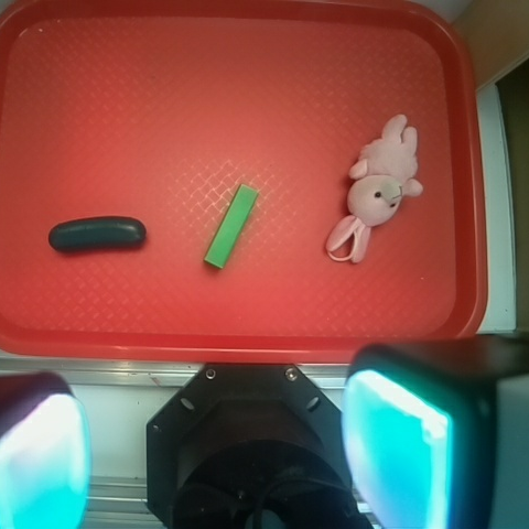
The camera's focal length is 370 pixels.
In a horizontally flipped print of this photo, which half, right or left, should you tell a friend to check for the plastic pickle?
Right

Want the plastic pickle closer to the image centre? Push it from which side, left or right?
Left

